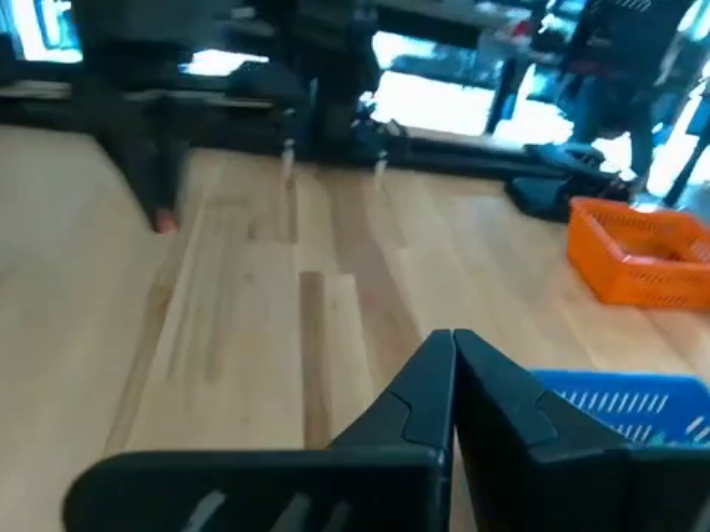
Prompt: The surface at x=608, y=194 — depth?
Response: approximately 0.541 m

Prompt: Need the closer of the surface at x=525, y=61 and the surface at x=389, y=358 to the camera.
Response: the surface at x=389, y=358

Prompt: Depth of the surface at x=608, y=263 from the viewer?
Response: approximately 0.407 m

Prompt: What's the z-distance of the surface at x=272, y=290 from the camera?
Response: approximately 0.370 m

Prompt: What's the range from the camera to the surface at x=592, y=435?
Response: approximately 0.058 m

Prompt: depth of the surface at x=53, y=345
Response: approximately 0.300 m

